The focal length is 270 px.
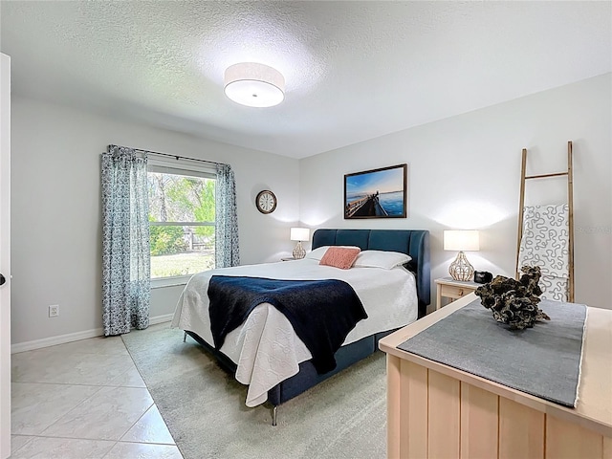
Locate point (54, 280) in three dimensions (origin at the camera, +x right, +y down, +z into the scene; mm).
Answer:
(-2681, 546, 2926)

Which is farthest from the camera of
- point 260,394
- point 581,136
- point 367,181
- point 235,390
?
point 367,181

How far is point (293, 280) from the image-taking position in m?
2.47

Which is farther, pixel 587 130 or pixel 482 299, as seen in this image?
pixel 587 130

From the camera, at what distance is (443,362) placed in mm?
818

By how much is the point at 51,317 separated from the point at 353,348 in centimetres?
316

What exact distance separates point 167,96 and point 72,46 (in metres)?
0.79

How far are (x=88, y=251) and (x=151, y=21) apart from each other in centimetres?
257

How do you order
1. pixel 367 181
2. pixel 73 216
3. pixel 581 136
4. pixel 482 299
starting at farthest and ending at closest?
pixel 367 181 > pixel 73 216 > pixel 581 136 > pixel 482 299

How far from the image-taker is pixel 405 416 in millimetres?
941

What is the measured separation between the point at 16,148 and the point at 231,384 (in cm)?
312

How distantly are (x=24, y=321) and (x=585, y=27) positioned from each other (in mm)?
5258

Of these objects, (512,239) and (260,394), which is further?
(512,239)

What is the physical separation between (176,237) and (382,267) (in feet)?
9.09

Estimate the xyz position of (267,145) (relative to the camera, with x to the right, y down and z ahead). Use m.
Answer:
(-0.62, -1.34, 4.38)

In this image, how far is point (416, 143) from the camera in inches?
139

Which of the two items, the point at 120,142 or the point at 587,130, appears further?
the point at 120,142

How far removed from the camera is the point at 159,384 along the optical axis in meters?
2.15

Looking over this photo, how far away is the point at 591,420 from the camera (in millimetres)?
574

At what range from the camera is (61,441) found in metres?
1.59

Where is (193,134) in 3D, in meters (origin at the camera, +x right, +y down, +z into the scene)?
(-1.56, -1.32, 3.81)

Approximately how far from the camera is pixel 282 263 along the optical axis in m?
3.61

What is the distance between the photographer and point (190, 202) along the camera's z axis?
12.9ft
